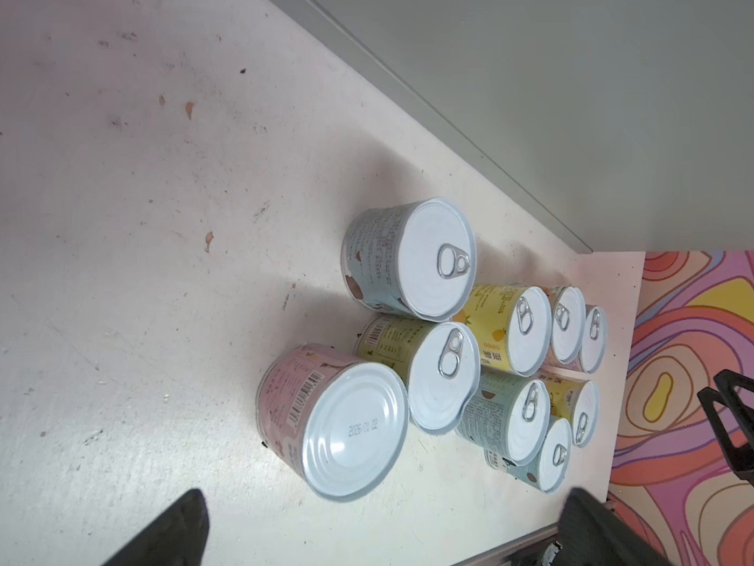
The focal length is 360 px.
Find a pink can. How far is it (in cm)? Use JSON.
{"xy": [345, 431], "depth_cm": 20.0}
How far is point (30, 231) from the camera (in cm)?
15.6
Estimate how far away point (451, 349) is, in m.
0.254
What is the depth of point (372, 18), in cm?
21.1
